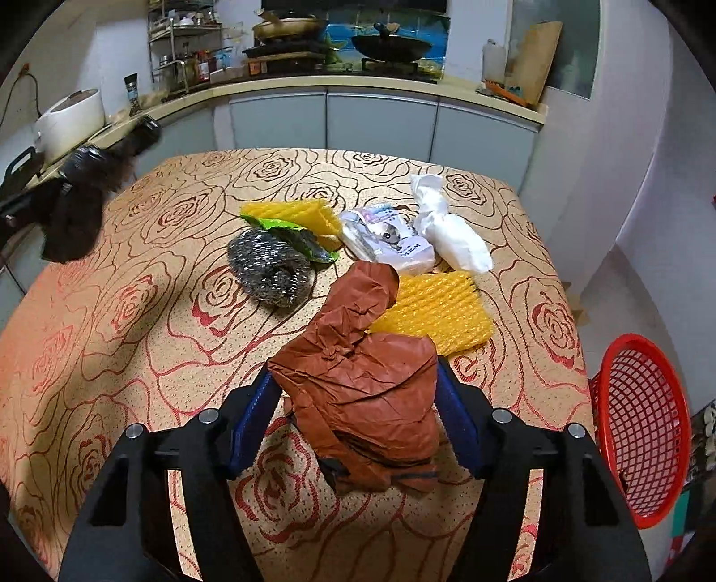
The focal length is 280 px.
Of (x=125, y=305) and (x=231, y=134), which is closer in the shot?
(x=125, y=305)

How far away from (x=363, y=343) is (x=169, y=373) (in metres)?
0.133

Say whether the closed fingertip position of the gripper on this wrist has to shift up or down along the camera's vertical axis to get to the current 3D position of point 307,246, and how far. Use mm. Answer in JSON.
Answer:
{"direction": "up", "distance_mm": 68}

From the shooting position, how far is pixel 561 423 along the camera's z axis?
12.6 cm

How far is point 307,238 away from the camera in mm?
184

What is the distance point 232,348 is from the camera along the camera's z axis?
0.526ft

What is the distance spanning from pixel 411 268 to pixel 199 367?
159 mm

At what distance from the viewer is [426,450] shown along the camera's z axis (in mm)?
96

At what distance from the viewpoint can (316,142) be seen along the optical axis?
0.857 metres

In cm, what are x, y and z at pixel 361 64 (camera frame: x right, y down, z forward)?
(2.5, -102.2, 91.2)

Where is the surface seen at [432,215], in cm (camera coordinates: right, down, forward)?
(5.8, -6.0, 19.7)

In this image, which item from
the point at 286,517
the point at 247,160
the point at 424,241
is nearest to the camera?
the point at 286,517

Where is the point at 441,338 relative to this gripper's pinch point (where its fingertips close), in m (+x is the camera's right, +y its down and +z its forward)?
(0.048, -0.011, 0.022)

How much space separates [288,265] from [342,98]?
0.837 m

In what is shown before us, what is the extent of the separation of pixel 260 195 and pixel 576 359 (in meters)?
0.348

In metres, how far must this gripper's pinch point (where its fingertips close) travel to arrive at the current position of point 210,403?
0.089

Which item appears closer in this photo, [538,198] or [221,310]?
[221,310]

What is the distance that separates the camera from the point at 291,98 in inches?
29.04

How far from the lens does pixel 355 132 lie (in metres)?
0.819

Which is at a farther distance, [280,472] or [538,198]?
[538,198]

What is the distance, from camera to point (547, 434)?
63 mm

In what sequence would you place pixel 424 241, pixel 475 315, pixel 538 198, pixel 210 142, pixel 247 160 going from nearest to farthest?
pixel 475 315
pixel 424 241
pixel 247 160
pixel 538 198
pixel 210 142

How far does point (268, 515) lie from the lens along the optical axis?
0.316 ft

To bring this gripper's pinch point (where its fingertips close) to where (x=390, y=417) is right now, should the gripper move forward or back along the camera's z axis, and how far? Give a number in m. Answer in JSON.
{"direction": "back", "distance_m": 0.034}

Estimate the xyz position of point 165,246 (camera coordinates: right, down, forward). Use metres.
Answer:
(-0.193, -0.048, 0.229)

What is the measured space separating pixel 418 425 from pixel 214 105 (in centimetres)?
113.3

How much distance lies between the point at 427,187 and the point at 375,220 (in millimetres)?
52
